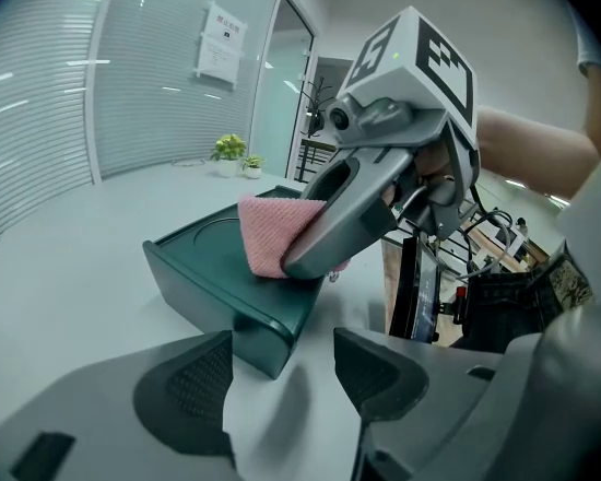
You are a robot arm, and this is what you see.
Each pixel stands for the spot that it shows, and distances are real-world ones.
- pixel (x=306, y=313) to pixel (x=222, y=130) dist: 1208 millimetres
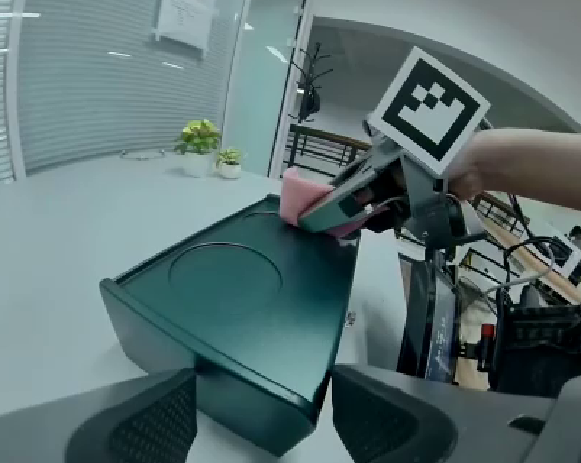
- pixel (x=373, y=214) to pixel (x=293, y=327) dist: 156 millimetres
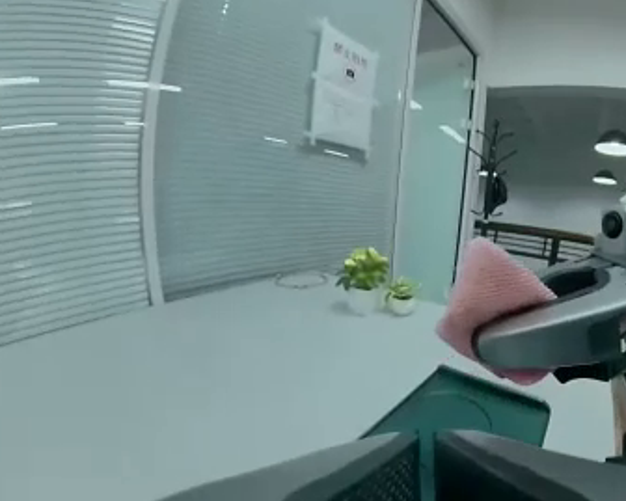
- pixel (x=401, y=215) to pixel (x=448, y=323) dist: 1325 millimetres
